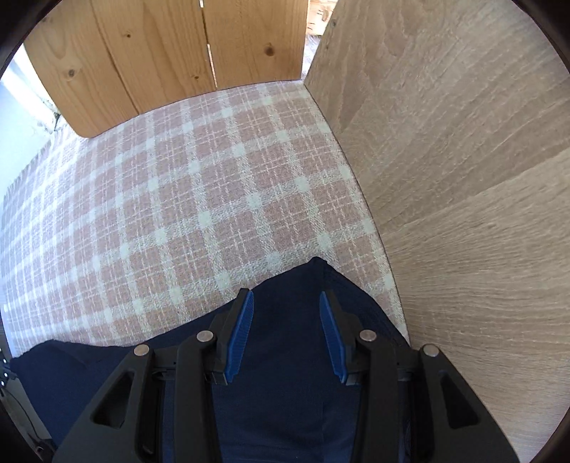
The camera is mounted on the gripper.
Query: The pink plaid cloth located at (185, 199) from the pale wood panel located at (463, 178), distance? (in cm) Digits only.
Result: 20
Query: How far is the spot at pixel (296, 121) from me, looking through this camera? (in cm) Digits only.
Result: 19
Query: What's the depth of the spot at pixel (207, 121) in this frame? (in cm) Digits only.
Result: 19
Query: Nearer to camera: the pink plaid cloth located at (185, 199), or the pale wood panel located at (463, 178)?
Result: pale wood panel
